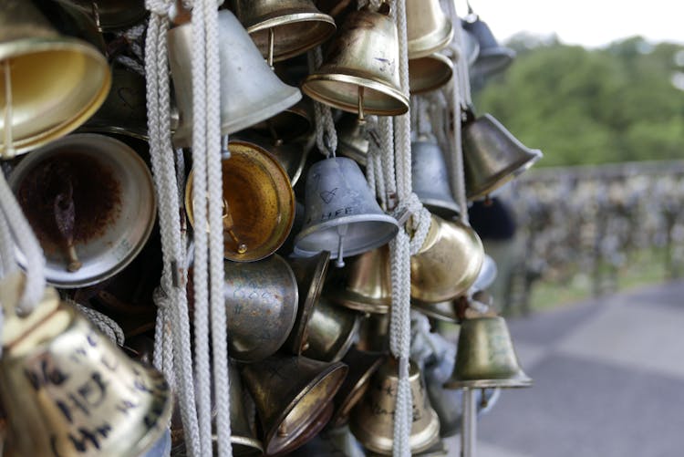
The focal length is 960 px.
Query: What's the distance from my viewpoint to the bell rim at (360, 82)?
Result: 599 mm
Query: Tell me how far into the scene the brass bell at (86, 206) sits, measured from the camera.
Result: 565 mm
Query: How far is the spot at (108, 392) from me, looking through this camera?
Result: 467 mm
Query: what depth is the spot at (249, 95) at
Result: 519 mm
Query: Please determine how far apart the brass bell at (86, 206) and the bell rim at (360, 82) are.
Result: 183 mm
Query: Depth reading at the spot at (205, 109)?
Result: 498 mm
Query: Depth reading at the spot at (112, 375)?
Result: 471 mm
